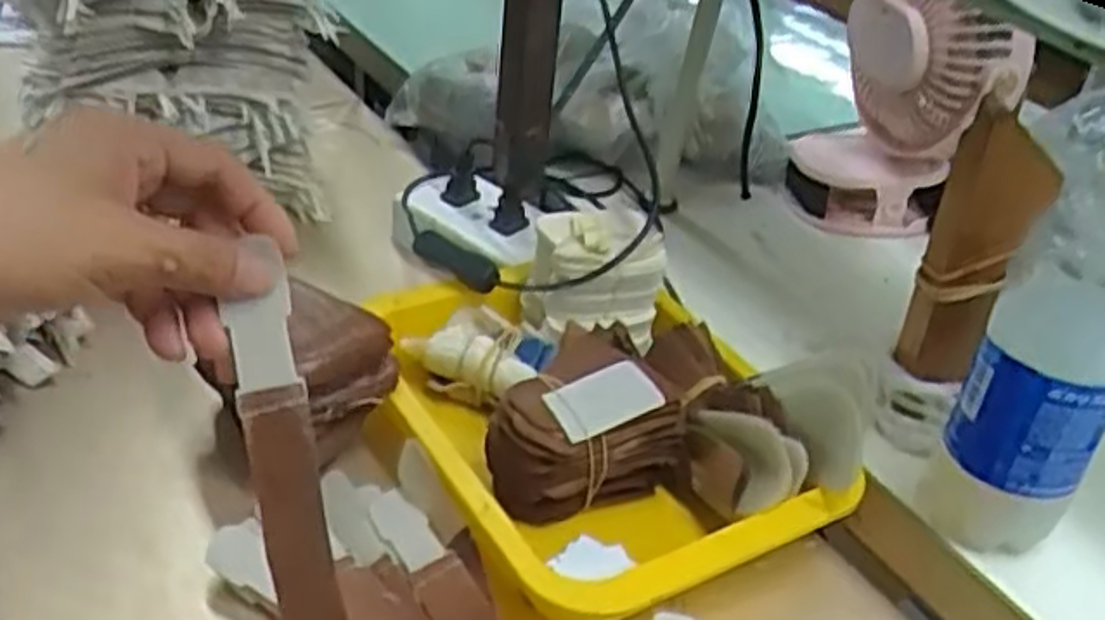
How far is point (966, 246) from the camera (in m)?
0.50
